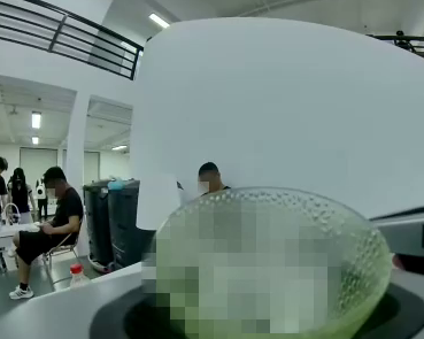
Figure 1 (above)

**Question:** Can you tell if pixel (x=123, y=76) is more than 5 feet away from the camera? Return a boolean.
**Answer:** true

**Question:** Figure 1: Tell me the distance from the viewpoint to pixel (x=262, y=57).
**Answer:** It's roughly 5.0 feet from the lens.

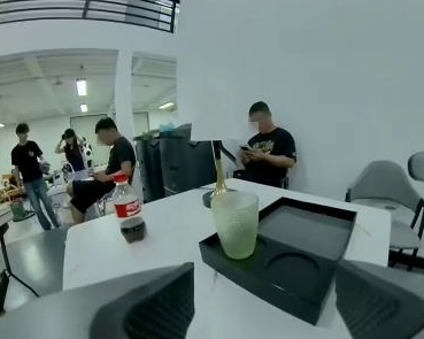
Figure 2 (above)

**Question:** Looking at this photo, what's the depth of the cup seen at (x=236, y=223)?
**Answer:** 0.8 feet.

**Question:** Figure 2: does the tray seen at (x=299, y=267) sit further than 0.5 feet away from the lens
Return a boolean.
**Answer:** true

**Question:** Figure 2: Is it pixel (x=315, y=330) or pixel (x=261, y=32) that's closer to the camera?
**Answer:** Pixel (x=315, y=330) is closer to the camera.

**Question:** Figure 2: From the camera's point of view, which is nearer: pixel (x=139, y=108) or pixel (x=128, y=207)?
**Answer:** Pixel (x=128, y=207), I think.

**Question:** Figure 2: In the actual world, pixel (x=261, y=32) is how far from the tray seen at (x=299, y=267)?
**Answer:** Somewhere around 6.5 feet.

